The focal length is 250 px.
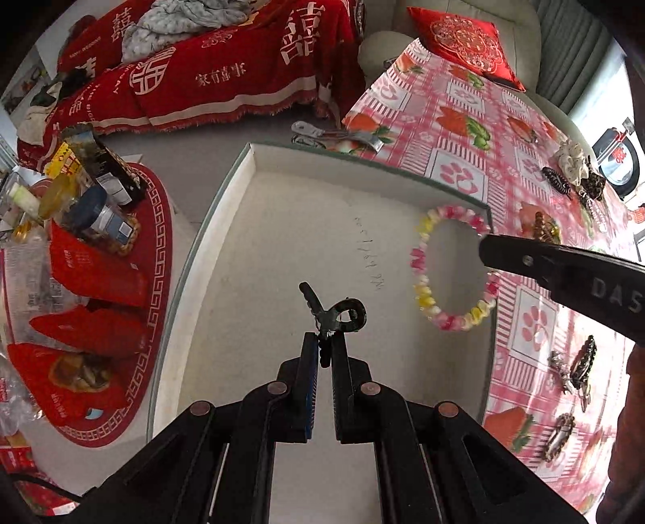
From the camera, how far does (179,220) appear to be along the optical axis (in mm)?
477

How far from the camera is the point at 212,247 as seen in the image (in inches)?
6.38

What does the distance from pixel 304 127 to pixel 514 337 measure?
0.317m

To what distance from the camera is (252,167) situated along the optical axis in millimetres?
188

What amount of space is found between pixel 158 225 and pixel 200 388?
1.368 feet

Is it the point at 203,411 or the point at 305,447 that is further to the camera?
the point at 305,447

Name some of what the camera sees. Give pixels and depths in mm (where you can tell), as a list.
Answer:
- bracelet (420,262)
- white tray (258,258): 178 mm
- small black hair clip (337,312)

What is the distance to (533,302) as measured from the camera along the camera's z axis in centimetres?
18.4

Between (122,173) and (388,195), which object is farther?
(122,173)

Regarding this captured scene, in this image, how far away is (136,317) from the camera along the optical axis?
331 mm

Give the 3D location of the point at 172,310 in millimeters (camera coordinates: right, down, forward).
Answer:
(-93, 21, 131)

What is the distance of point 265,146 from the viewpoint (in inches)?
6.88

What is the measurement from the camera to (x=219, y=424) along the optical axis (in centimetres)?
6.1

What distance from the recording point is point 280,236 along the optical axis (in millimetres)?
184

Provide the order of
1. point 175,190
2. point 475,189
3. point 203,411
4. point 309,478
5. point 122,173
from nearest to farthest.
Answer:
1. point 203,411
2. point 309,478
3. point 475,189
4. point 122,173
5. point 175,190

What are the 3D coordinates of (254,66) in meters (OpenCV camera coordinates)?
(-0.258, -0.757, 0.637)

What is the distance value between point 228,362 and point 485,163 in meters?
0.342

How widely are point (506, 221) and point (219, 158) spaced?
1015 mm
